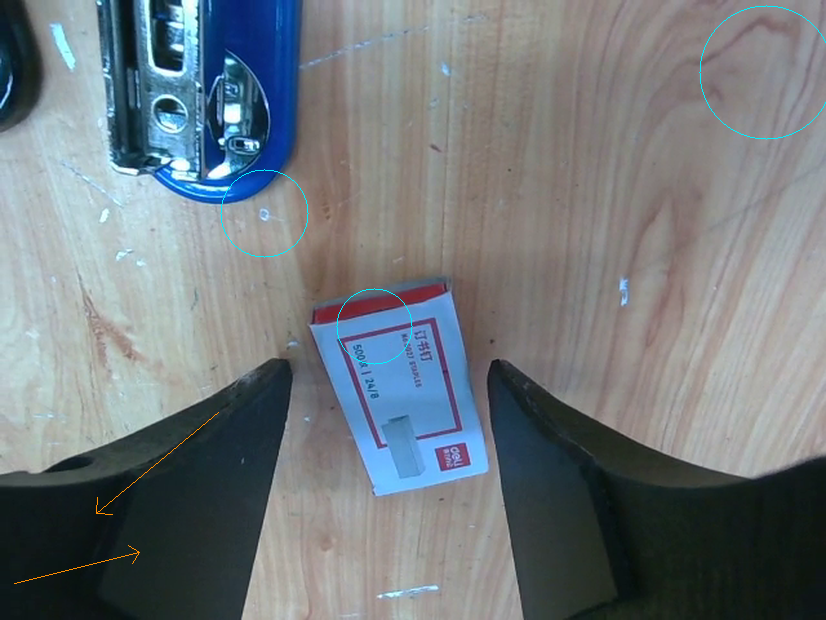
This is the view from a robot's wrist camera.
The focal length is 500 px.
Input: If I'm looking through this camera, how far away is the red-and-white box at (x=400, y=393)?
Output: 5.8in
